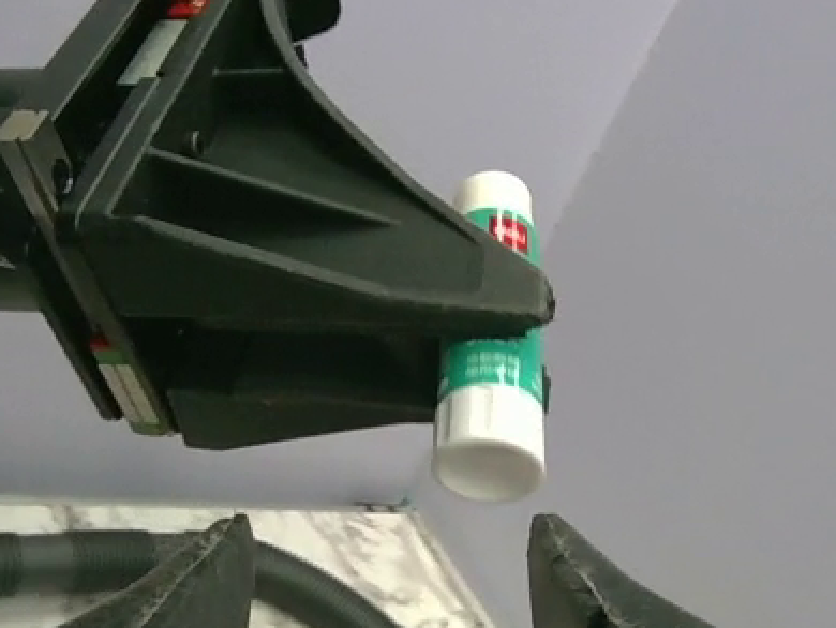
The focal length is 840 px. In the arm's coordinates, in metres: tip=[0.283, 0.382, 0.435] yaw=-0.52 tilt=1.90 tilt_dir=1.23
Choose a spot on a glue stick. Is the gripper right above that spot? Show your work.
Glue stick: at (489, 419)
Where the gripper would land: (389, 536)
Offset right in the image: about 0.005 m
Offset up in the image: about 0.002 m
Image right, in the arm's axes = (cos(yaw), sin(yaw)) = (cos(-0.52), sin(-0.52)) = (0.868, -0.497)
Image up, in the arm's axes = (-sin(yaw), cos(yaw)) = (0.497, 0.868)
Move = offset right * image right + offset up * image up = 0.005 * (0.868, -0.497) + 0.002 * (0.497, 0.868) = (0.005, -0.001) m
Goal = tip + move = (0.283, 0.382) + (0.005, -0.001) = (0.288, 0.381) m
Length of the move = sqrt(0.005^2 + (-0.001)^2) = 0.005 m
Lined up (within 0.02 m)? 0.005 < 0.02, so yes
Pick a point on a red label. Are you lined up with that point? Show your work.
Red label: at (504, 228)
Where the gripper would land: (389, 536)
Offset right in the image: about 0.000 m
Offset up in the image: about 0.044 m
Image right, in the arm's axes = (cos(yaw), sin(yaw)) = (cos(-0.52), sin(-0.52)) = (0.868, -0.497)
Image up, in the arm's axes = (-sin(yaw), cos(yaw)) = (0.497, 0.868)
Move = offset right * image right + offset up * image up = 0.000 * (0.868, -0.497) + 0.044 * (0.497, 0.868) = (0.022, 0.038) m
Goal = tip + move = (0.283, 0.382) + (0.022, 0.038) = (0.305, 0.420) m
Length of the move = sqrt(0.022^2 + 0.038^2) = 0.044 m
Lined up (within 0.02 m)? 0.044 >= 0.02, so no
